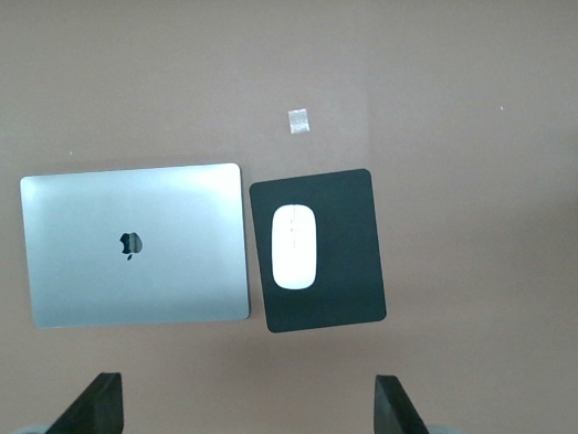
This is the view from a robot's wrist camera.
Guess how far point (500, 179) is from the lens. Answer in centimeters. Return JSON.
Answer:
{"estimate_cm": 56.6}
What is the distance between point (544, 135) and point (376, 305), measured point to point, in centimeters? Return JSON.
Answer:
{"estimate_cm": 31.0}
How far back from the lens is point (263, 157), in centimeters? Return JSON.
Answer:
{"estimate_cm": 57.0}
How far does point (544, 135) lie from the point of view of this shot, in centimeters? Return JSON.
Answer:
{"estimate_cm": 56.2}
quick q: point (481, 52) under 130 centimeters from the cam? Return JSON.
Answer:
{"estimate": true}
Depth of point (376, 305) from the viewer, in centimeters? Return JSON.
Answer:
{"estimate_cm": 57.8}
